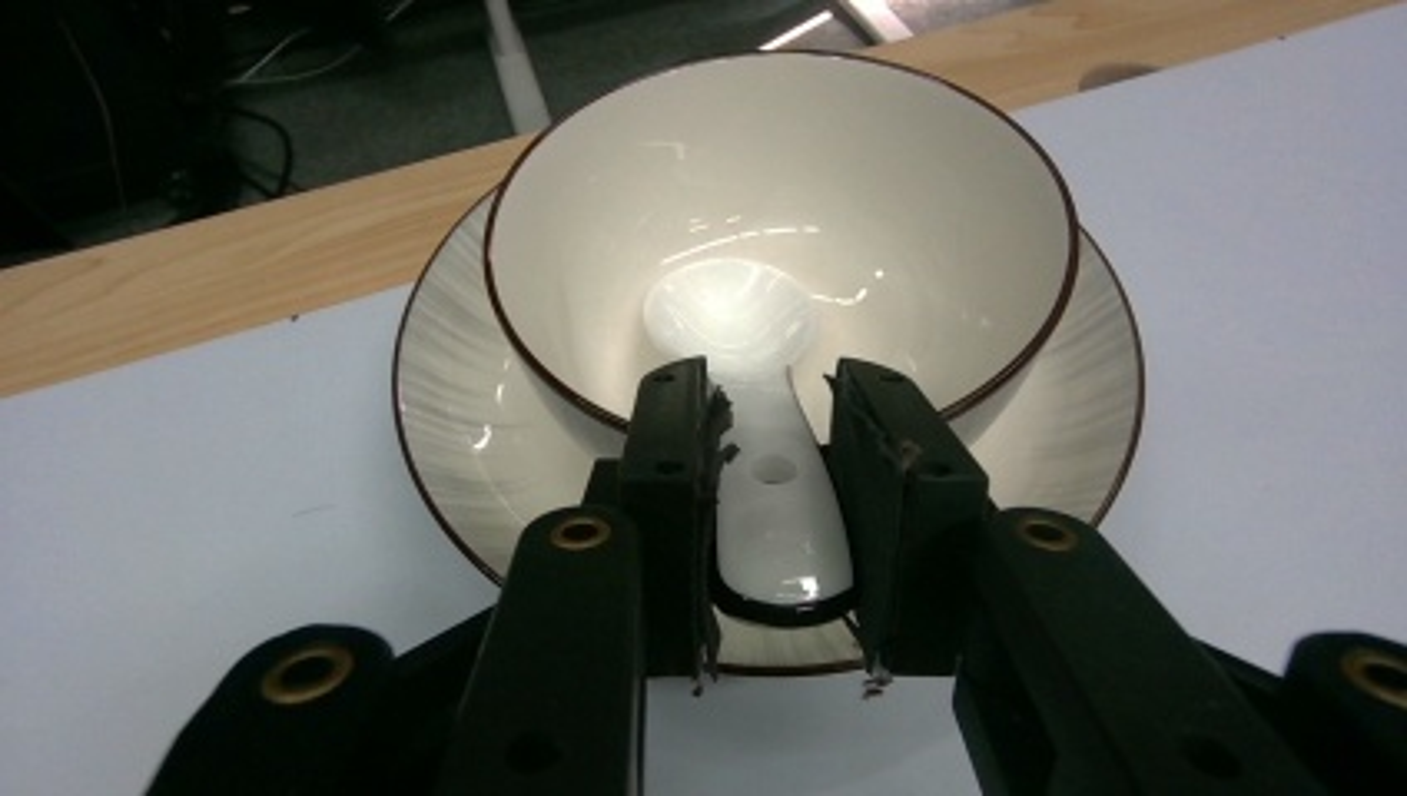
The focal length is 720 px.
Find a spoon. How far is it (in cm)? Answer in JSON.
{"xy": [705, 306], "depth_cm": 17.5}
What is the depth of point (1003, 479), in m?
0.17
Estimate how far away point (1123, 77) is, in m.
0.32
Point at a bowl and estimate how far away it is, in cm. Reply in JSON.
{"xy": [814, 167], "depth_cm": 18.1}
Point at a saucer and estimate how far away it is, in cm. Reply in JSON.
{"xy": [499, 442], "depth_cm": 18.0}
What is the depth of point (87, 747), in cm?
15.7
